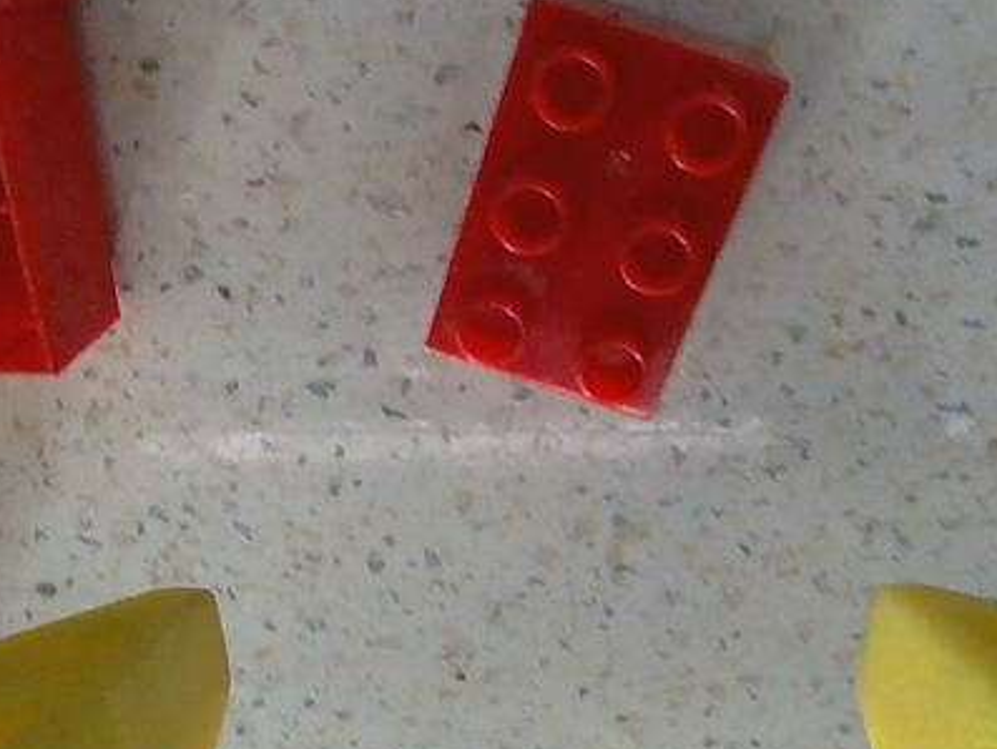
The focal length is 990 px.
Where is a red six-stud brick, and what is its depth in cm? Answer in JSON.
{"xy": [606, 204], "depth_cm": 11.8}
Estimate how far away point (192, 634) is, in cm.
8.5
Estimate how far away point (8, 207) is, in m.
0.12
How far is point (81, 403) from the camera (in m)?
0.16
